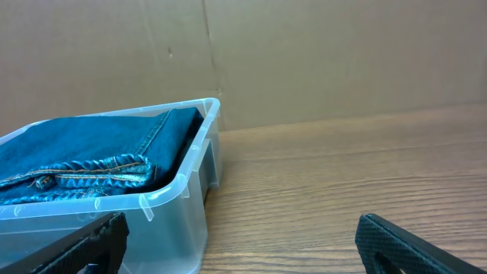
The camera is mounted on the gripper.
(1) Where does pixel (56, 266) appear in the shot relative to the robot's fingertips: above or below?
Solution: In the shot, pixel (56, 266) is below the robot's fingertips.
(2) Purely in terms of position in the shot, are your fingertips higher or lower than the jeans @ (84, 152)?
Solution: The fingertips are lower in the shot.
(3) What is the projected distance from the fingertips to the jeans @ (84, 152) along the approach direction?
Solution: Looks like 0.208 m.
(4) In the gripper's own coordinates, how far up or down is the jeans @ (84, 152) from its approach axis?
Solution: You'd move 0.081 m down.
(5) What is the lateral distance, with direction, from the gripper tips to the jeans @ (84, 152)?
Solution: 0.206 m to the left or so.
